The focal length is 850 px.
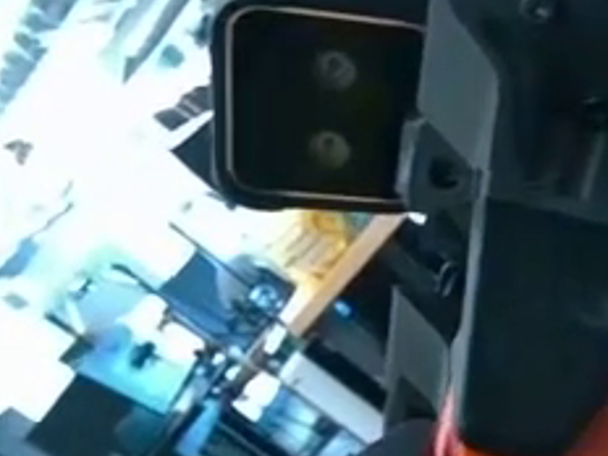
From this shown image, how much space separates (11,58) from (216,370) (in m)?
1.918

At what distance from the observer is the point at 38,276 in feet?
16.024

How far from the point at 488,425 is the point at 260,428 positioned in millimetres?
4464

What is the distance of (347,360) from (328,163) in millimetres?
2301

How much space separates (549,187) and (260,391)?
4404mm

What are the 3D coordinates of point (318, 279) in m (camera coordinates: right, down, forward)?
(0.046, 0.138, 2.330)

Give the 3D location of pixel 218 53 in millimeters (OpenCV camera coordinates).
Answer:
(-16, -35, 184)

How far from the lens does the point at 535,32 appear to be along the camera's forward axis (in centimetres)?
12.6

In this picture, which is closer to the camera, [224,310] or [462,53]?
[462,53]

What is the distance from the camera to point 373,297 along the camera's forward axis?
2.454 metres

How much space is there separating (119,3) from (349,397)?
3.002 metres

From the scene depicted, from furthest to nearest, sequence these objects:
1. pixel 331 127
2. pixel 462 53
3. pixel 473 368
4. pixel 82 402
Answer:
pixel 82 402
pixel 331 127
pixel 462 53
pixel 473 368

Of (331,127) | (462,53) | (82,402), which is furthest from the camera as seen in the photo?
(82,402)

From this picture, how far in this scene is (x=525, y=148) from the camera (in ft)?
0.373

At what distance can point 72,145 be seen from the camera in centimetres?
485.3

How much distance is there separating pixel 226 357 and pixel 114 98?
151.7cm

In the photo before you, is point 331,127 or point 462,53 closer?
point 462,53

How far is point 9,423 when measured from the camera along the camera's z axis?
15.169 ft

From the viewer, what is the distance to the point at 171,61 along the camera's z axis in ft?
15.635

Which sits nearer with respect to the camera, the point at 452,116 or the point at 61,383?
the point at 452,116

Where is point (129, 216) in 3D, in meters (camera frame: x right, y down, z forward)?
(-0.872, -0.047, 4.831)

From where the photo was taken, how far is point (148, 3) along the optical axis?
187.33 inches

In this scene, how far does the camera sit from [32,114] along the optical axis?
4.859 meters
